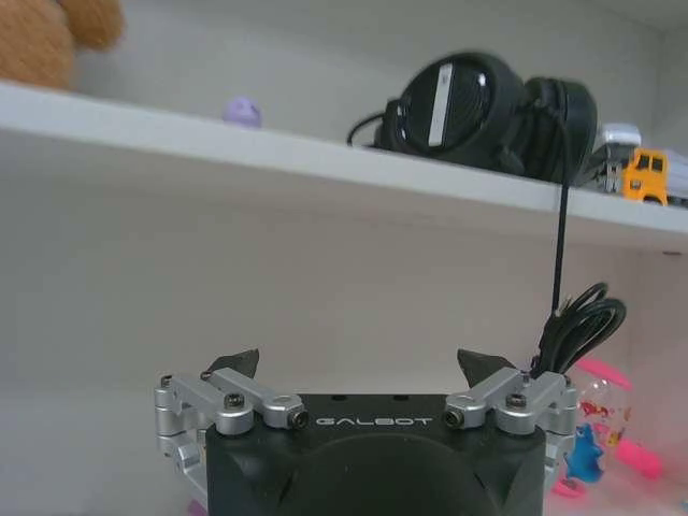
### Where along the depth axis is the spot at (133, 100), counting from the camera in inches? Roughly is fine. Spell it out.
Sixteen inches

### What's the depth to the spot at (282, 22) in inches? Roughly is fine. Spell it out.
Seventeen inches

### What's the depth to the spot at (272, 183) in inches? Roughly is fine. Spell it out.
Eleven inches

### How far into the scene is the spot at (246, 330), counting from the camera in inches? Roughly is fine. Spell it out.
Eighteen inches

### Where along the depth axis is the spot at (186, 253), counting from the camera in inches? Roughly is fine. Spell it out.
Seventeen inches

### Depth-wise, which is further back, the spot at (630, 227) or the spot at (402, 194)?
The spot at (630, 227)

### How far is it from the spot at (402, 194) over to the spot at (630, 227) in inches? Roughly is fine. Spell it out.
Eight inches

